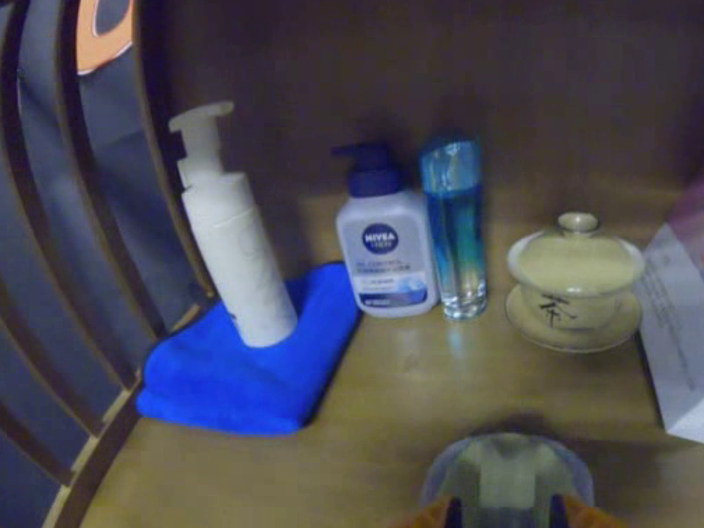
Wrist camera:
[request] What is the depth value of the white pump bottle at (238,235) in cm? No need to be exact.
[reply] 27 centimetres
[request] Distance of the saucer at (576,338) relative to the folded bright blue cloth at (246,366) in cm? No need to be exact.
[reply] 20 centimetres
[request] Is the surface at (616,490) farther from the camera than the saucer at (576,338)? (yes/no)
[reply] no
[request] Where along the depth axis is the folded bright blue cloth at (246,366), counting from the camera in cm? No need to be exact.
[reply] 27 centimetres
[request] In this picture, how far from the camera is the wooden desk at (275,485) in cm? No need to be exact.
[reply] 21 centimetres
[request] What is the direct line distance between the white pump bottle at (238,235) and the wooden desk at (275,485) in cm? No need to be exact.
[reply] 16 centimetres
